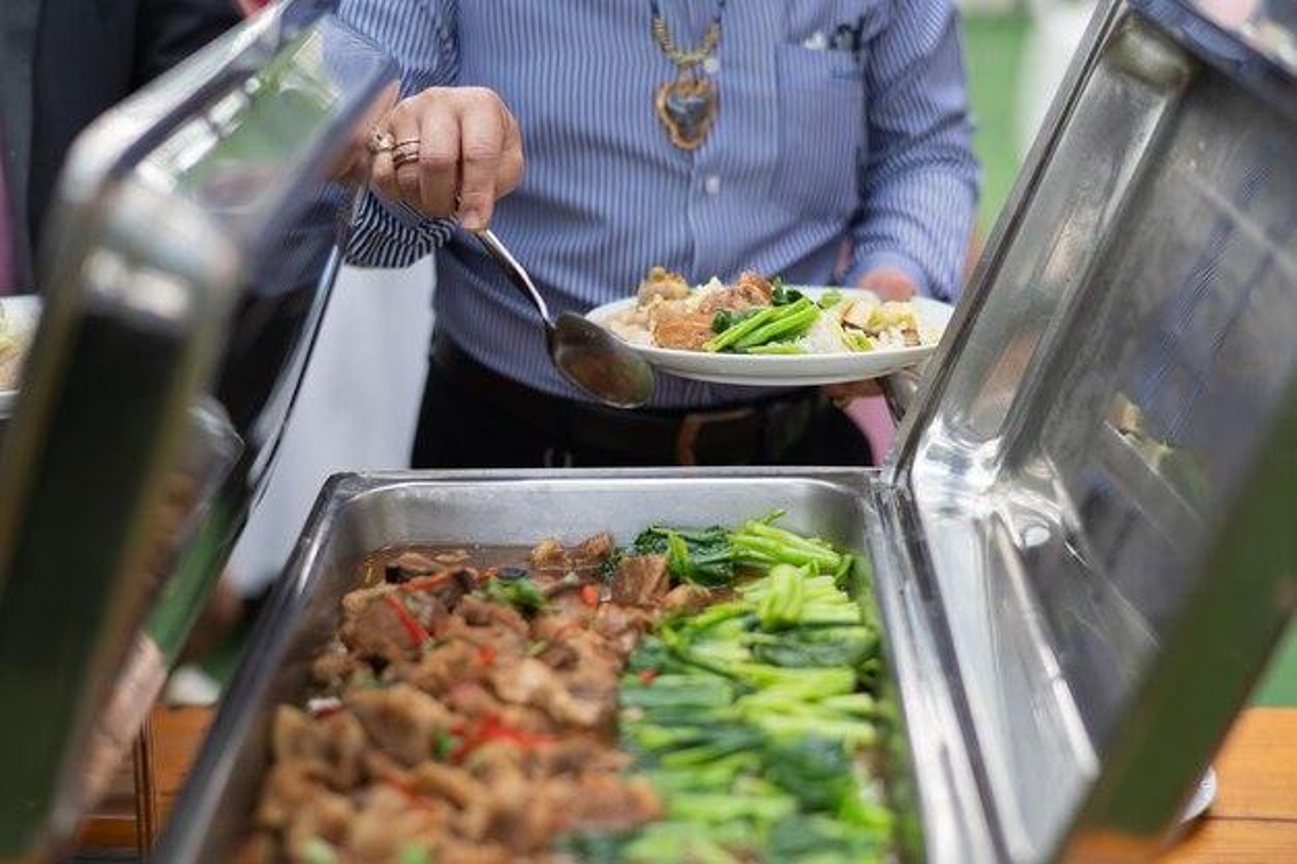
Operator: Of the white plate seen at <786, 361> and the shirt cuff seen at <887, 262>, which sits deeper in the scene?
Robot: shirt cuff
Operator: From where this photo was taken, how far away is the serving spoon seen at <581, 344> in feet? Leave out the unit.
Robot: 5.2
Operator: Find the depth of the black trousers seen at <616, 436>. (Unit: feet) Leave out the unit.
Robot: 5.9
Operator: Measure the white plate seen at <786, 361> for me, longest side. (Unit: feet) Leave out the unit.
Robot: 0.8
